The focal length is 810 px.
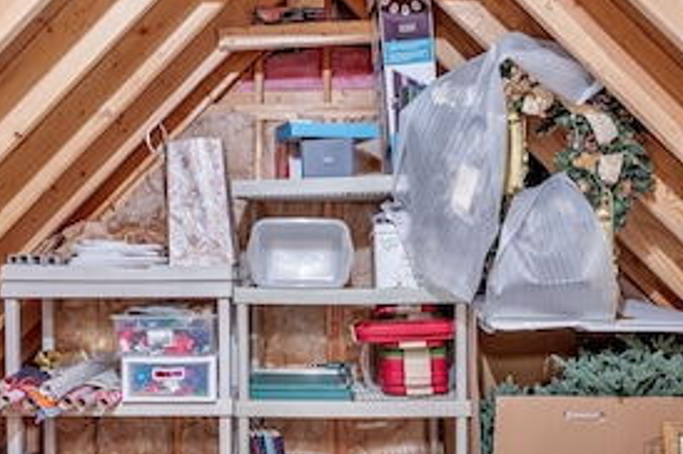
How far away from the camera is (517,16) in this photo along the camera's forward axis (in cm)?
250

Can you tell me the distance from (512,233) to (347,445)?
121 centimetres

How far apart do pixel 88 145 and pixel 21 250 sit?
0.58 meters

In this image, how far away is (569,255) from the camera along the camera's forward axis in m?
2.38

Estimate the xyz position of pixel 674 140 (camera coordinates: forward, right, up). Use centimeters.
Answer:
(208, 81, 20)

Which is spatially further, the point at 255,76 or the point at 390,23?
the point at 255,76

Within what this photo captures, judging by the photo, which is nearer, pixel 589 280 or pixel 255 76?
pixel 589 280

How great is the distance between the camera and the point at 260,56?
10.7 feet

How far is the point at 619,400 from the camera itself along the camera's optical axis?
8.03ft

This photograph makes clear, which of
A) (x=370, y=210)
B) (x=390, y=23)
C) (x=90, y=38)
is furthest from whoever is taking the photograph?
(x=370, y=210)

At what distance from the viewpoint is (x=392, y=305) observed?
2.80 meters

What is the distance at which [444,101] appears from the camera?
2.42 m

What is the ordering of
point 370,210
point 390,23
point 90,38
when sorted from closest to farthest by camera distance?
point 90,38, point 390,23, point 370,210

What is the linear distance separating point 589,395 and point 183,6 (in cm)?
171

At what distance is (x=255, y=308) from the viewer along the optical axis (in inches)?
124

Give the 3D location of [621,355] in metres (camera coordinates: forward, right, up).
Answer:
(2.59, 0.88, -0.41)

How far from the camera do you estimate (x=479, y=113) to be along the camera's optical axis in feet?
7.73

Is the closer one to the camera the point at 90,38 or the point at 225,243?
the point at 90,38

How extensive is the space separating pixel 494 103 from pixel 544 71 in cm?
15

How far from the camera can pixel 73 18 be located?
212 centimetres

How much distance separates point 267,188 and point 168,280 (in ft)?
1.45

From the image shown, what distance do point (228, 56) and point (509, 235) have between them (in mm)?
1336

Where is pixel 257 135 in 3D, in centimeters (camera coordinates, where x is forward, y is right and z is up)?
(324, -34, 35)
